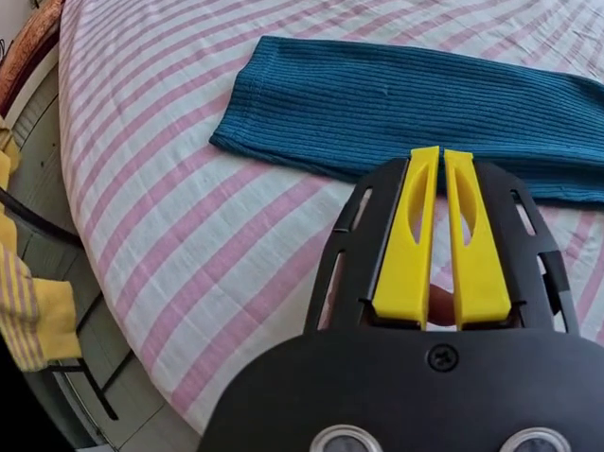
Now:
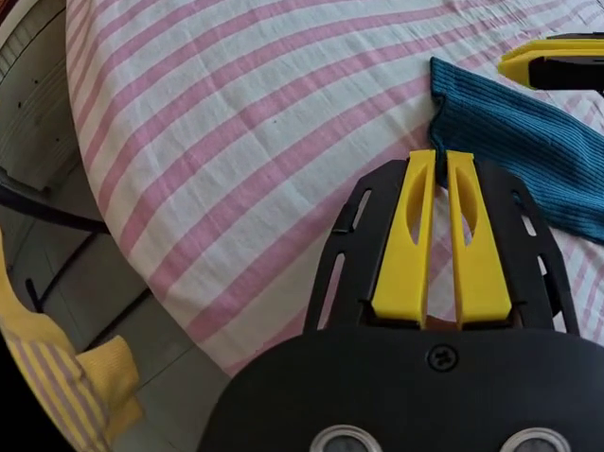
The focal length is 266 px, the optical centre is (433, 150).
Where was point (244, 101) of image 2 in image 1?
[122, 103]
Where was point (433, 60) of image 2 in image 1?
[259, 40]
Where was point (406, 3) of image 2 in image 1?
[258, 6]
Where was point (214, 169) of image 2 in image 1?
[101, 145]
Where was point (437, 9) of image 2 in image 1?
[289, 2]
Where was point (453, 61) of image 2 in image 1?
[288, 36]
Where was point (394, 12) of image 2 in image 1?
[242, 17]
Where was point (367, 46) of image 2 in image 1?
[207, 47]
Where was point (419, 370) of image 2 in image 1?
on the gripper
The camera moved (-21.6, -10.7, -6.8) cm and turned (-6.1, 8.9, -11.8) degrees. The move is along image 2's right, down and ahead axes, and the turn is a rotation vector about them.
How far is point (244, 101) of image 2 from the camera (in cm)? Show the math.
In image 1: (122, 103)
Lens distortion: too large to triangulate
Depth: about 17.2 cm
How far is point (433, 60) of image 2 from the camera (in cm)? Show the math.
In image 1: (259, 40)
Lens distortion: too large to triangulate
Depth: about 28.8 cm
